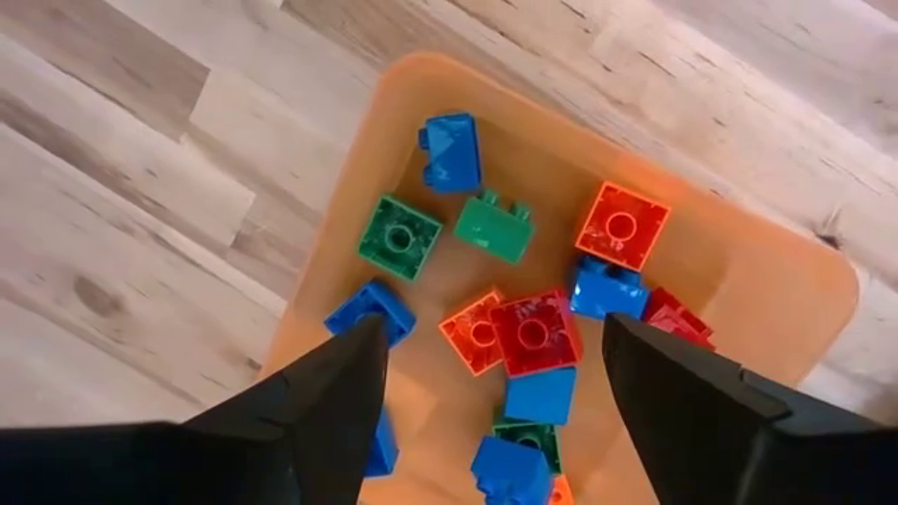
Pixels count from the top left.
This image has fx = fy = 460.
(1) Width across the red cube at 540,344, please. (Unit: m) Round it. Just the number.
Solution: 0.04
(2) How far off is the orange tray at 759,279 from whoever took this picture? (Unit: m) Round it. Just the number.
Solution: 0.23
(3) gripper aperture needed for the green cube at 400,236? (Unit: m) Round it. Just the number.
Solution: 0.03
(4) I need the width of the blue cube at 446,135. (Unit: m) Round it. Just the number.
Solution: 0.02
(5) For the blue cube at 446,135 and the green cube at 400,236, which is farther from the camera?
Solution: green cube
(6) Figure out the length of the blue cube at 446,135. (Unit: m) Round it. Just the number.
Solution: 0.03
